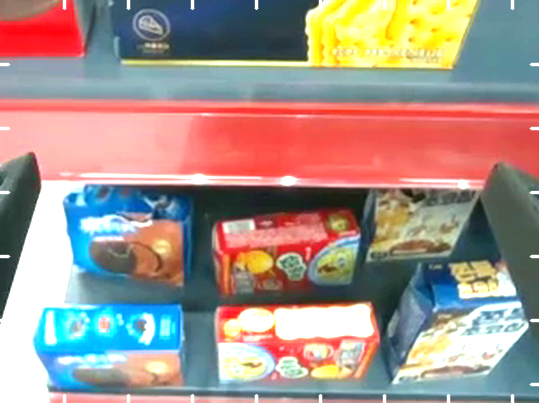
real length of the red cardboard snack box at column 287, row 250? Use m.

0.138 meters

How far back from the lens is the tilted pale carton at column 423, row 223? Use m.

0.572 meters

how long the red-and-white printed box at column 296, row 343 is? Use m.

0.137 meters

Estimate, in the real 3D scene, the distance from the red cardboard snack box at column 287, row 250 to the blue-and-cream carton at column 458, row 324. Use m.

0.163 meters

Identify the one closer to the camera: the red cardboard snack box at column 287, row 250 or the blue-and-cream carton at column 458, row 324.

the blue-and-cream carton

